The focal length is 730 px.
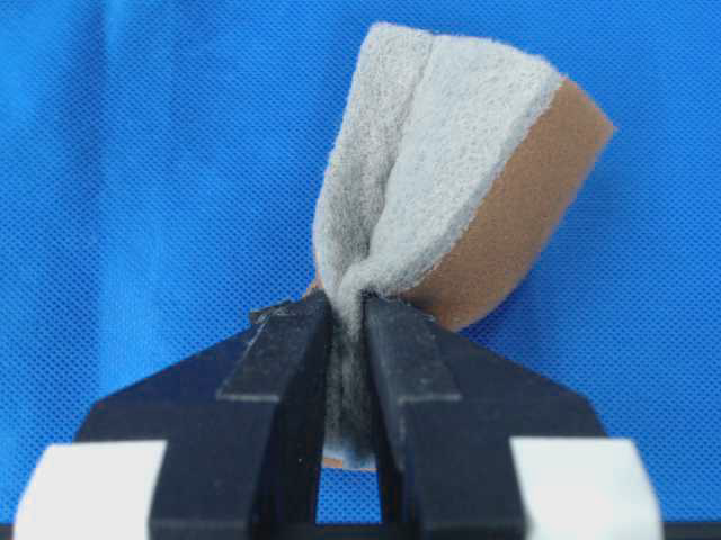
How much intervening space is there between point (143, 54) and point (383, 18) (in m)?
0.068

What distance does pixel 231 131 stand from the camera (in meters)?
0.200

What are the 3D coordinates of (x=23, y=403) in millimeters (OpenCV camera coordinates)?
(-87, 32, 192)

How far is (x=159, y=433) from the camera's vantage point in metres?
0.075

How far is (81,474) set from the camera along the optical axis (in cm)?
6.9

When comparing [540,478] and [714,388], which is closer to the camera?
[540,478]

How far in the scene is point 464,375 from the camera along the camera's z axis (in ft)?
0.298

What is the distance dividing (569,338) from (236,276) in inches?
3.45

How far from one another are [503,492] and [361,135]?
4.27 inches

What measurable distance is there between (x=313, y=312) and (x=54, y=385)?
9.6 centimetres

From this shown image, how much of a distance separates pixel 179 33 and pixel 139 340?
87 millimetres

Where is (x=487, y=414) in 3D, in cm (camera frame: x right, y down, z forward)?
(1.4, 1.5, 8.0)

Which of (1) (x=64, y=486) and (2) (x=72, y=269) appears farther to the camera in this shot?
(2) (x=72, y=269)

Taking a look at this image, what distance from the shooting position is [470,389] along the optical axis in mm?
86

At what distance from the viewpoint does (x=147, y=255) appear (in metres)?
0.194

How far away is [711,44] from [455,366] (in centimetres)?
15.6

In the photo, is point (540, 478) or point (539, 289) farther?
point (539, 289)

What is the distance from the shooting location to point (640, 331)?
185 millimetres

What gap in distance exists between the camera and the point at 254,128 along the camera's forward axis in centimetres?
20.0

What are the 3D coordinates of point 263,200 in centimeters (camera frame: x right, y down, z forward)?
(-2.5, -2.1, 19.7)

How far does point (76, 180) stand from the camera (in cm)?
20.0
